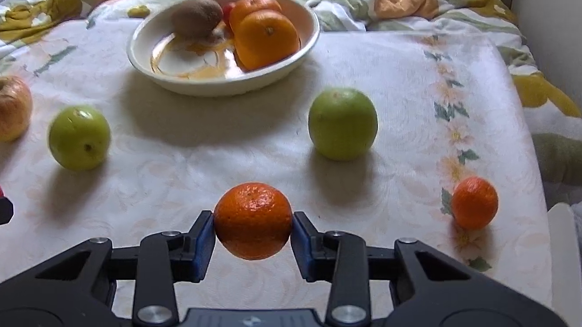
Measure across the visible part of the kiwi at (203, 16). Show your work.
Actual span ≈ 5.7 cm
Edges: (172, 24), (222, 12)
Span in pixels = √((222 − 172)² + (24 − 12)²) = 51 px
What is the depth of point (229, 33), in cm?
36.3
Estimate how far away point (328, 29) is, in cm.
61.5
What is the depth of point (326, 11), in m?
0.644
